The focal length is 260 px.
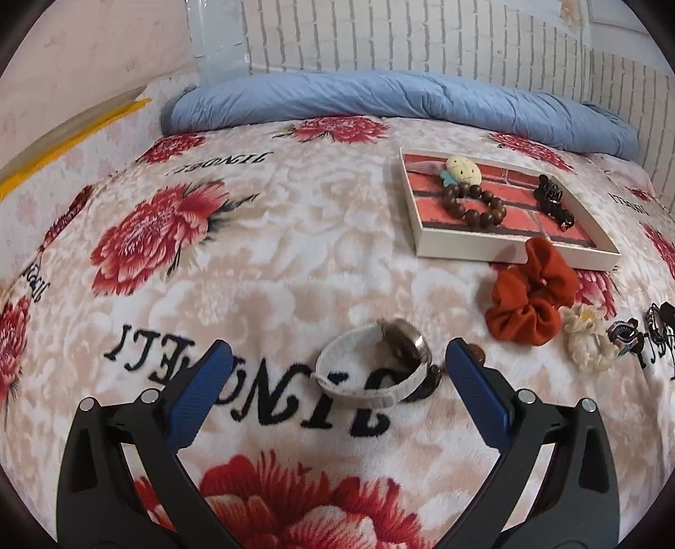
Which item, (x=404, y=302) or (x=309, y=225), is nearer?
(x=404, y=302)

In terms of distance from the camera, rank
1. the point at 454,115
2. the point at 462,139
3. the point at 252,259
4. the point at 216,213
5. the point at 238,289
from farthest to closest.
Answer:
the point at 454,115 → the point at 462,139 → the point at 216,213 → the point at 252,259 → the point at 238,289

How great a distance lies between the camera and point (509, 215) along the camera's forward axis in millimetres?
306

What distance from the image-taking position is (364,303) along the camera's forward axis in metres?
0.22

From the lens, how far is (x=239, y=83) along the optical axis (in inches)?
27.50

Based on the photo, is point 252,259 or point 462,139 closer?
point 252,259

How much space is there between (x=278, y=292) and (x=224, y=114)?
78.4 centimetres

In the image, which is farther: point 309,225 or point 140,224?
point 140,224

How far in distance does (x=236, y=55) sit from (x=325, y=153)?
97.3 centimetres

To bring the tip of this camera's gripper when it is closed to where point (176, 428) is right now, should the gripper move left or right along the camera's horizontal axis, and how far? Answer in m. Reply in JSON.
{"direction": "left", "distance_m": 0.048}

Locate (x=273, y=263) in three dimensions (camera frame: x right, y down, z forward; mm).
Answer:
(-64, -6, 257)

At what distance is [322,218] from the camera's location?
0.31 metres

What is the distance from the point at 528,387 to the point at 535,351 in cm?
3.6

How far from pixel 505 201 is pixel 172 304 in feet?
1.51

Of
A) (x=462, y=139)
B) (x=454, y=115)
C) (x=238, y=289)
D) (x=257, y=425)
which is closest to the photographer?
(x=257, y=425)

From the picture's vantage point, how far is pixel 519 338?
17.2 cm

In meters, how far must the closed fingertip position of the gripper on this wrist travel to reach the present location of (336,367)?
0.06

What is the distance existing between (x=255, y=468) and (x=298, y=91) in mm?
866

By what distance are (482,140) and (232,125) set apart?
782mm

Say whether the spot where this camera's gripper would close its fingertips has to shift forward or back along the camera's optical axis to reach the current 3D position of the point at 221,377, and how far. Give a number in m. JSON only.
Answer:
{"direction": "back", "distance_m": 0.038}

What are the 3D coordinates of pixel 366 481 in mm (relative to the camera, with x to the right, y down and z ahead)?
(18, 127, 117)

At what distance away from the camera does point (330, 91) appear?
65.7cm

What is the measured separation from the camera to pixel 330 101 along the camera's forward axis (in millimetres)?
667

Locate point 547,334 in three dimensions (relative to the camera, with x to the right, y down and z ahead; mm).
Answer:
(170, 53, 155)

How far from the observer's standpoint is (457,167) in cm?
33.4

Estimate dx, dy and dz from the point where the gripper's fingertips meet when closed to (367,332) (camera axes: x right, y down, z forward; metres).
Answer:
(0.022, 0.011, 0.056)

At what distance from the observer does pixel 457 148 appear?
49.4 cm
